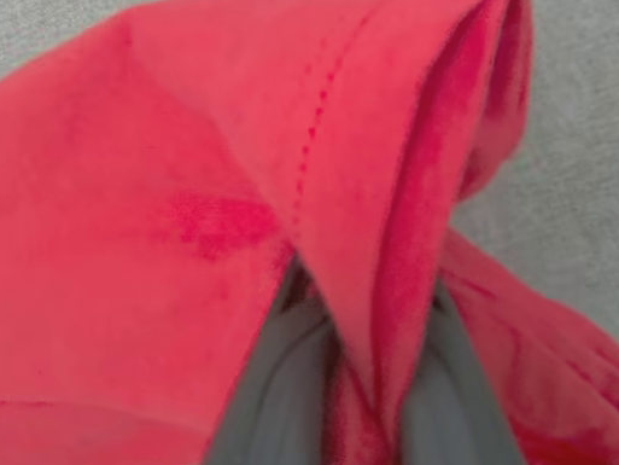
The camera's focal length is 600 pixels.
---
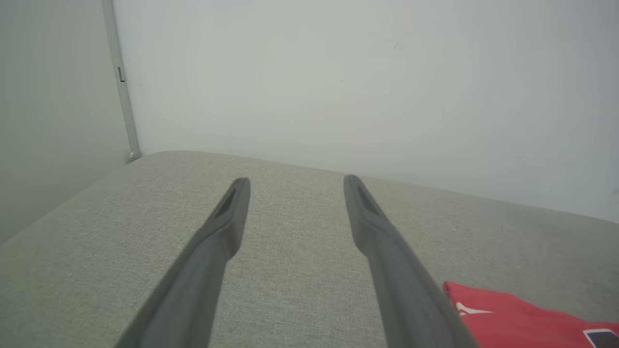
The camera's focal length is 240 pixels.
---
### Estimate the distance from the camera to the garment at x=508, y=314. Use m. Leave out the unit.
0.221

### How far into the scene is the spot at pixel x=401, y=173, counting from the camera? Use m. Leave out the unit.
0.651

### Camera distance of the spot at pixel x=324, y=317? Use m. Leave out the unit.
0.212

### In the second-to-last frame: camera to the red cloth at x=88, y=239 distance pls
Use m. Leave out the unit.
0.195

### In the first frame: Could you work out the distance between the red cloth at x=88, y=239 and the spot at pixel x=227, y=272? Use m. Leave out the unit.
0.050

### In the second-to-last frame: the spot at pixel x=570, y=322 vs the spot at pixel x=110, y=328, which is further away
spot at pixel x=110, y=328

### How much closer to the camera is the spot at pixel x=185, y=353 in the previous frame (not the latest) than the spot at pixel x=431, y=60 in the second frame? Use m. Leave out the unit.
0.341

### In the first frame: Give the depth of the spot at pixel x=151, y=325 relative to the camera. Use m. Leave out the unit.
0.189

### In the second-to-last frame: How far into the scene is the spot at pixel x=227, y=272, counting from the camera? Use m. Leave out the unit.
0.179

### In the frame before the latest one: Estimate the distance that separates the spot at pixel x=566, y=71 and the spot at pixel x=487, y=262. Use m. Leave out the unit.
0.061

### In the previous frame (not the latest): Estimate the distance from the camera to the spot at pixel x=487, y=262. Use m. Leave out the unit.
0.167

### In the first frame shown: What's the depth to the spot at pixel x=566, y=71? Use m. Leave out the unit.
0.166

